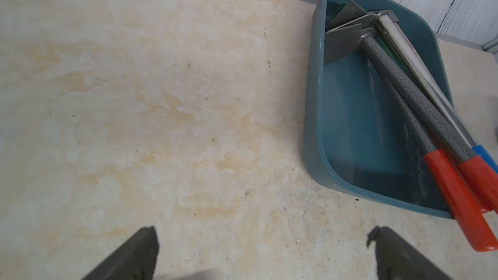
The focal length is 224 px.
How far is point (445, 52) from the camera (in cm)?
56.5
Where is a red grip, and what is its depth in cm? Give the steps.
Pixel: (461, 199)
Opposite edges: (450, 208), (472, 196)
Apparent size = √((472 − 450)² + (208 − 196)²) = 25 px
Actual size ≈ 2.8 cm
Distance = focal length × actual size / apparent size = 224 × 2.8 / 25 = 25.1 cm
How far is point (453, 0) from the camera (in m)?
0.510
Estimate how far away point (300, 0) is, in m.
0.443
